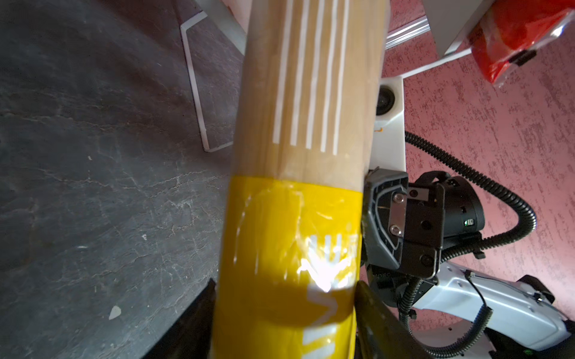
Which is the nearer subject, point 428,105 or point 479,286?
point 479,286

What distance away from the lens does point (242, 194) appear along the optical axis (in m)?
0.065

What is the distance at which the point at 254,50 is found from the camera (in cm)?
6.8

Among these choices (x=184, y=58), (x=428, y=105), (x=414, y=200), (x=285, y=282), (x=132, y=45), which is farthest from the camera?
(x=428, y=105)

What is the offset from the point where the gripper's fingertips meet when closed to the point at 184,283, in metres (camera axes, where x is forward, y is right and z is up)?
(0.131, -0.113, -0.060)

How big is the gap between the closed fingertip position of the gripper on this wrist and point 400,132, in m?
0.149

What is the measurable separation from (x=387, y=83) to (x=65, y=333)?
0.283 m

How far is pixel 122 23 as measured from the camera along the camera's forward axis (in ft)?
0.766

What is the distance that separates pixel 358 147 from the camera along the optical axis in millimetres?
73

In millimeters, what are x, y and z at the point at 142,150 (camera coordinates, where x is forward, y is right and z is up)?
(218, -155, 28)

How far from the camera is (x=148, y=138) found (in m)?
0.229

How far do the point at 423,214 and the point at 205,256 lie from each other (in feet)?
0.814

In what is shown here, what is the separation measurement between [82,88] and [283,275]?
0.238 m

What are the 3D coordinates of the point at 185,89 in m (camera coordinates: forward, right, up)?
(0.307, -0.152, 0.126)

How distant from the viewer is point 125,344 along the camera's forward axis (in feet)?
0.534

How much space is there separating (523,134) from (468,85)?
0.651 ft

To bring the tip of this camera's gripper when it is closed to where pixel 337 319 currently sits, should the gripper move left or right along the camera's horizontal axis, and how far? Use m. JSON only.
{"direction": "right", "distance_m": 0.018}

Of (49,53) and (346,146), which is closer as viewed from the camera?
(346,146)

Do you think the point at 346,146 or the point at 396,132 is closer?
the point at 346,146

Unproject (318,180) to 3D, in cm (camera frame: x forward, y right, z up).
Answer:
(6.6, 1.1, -0.1)

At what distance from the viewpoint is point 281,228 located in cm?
6.3

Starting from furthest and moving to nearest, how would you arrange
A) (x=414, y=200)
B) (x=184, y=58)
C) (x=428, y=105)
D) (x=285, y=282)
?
1. (x=428, y=105)
2. (x=184, y=58)
3. (x=414, y=200)
4. (x=285, y=282)

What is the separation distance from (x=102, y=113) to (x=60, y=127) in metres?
0.037

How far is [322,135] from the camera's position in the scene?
0.220 ft

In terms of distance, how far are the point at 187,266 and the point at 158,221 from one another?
2.40 inches

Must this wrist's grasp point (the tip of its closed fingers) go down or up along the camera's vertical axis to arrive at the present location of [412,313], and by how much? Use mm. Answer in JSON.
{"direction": "down", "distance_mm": 101}

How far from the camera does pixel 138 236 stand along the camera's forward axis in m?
0.193
